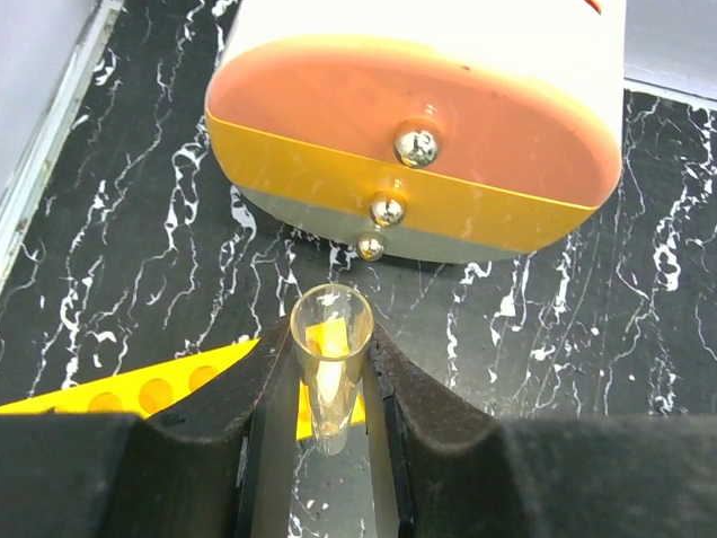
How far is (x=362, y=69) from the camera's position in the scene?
20.1 centimetres

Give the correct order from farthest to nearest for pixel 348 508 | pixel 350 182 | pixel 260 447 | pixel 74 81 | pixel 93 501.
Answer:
pixel 74 81, pixel 348 508, pixel 350 182, pixel 260 447, pixel 93 501

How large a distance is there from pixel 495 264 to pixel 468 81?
0.27 metres

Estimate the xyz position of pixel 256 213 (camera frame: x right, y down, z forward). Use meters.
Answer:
(-0.091, -0.049, 0.429)

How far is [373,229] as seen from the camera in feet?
1.18

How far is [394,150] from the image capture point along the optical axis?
23.2cm

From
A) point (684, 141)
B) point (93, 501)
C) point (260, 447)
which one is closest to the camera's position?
point (93, 501)

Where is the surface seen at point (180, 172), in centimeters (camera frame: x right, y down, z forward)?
(-16.0, -8.7, 43.1)

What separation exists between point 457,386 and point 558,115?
0.854 ft

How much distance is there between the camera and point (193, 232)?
16.50 inches

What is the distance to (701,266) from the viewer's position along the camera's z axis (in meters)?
0.46

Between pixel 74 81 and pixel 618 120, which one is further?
pixel 74 81

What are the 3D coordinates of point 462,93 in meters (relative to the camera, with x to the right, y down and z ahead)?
(0.043, -0.072, 0.203)

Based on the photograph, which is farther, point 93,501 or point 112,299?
point 112,299

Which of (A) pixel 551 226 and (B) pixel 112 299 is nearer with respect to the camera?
(A) pixel 551 226

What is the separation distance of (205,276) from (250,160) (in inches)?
6.04

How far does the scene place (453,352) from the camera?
41.7 cm

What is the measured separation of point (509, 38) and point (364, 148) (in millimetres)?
86

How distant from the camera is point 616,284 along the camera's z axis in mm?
447

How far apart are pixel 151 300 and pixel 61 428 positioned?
40.0 centimetres

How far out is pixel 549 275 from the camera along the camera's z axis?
0.44 m

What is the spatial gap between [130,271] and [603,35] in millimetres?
371

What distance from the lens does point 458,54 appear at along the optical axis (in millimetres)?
191
